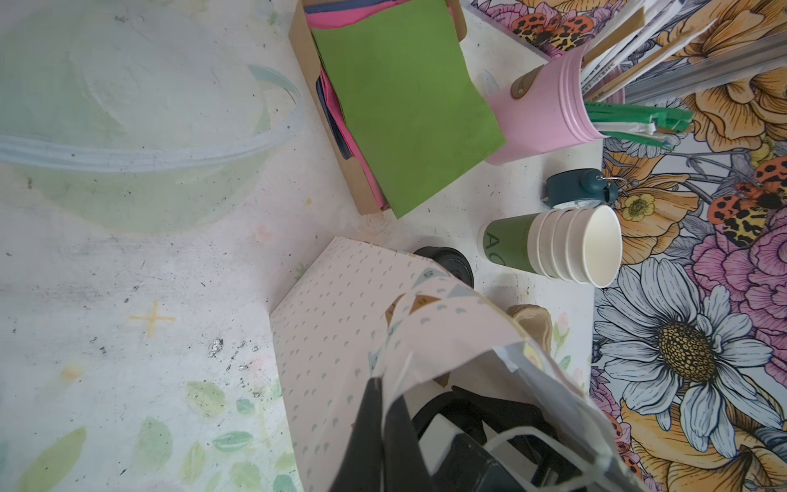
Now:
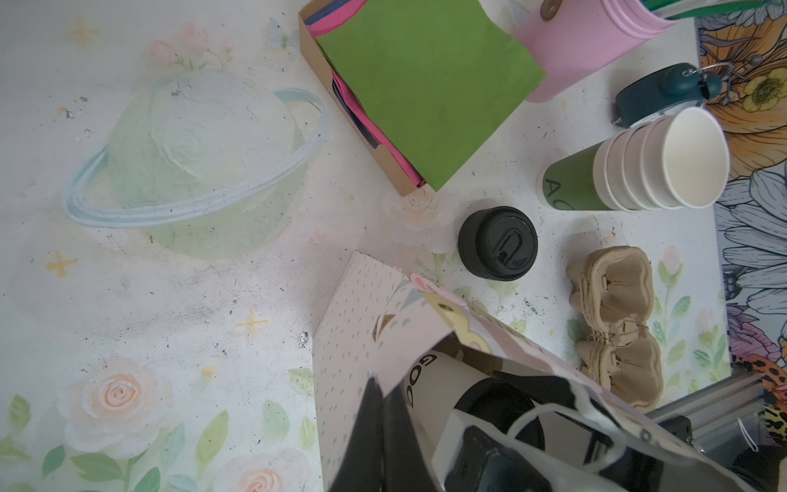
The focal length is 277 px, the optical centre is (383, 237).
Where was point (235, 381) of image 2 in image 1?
[109, 389]
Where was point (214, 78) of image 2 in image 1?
[178, 22]
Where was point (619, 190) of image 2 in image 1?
[546, 257]
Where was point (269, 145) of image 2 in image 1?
[227, 118]
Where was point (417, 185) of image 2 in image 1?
[381, 207]
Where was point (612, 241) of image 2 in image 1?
[525, 299]
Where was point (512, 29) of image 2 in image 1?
[484, 95]
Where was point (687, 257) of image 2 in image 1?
[573, 323]
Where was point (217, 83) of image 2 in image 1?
[180, 30]
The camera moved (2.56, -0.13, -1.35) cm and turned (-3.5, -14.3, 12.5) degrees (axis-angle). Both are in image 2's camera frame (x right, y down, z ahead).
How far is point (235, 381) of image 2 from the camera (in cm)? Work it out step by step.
Match in image 1: (109, 389)
Lens distortion: small, but non-square pixels can throw off triangulation
Depth: about 30.9 cm
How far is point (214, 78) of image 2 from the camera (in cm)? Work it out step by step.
Match in image 1: (178, 22)
Lens distortion: small, but non-square pixels can throw off triangulation
Depth: about 30.6 cm
